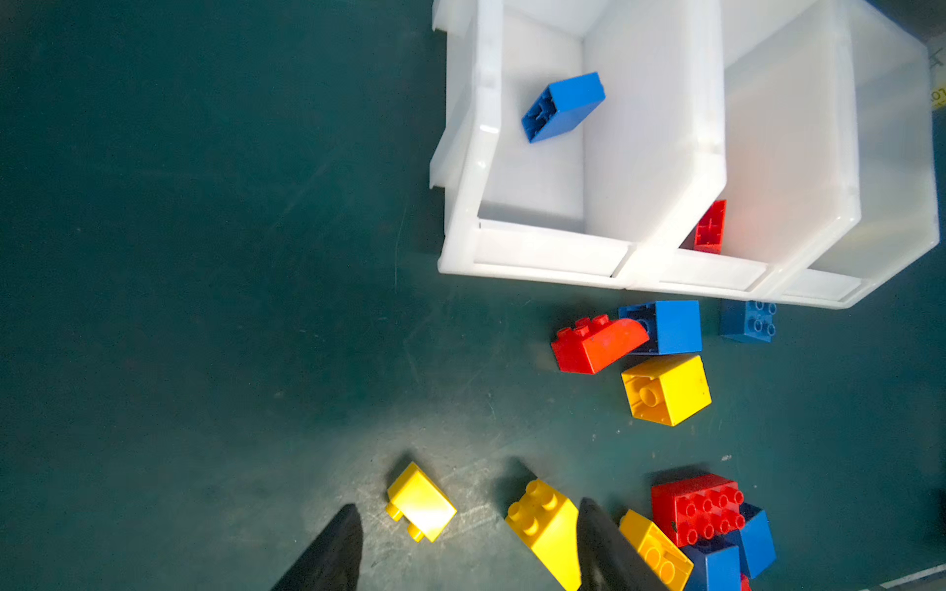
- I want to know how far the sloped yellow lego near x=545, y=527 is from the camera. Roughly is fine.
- around 18 cm
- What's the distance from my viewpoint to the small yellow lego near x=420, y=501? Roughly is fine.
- around 17 cm
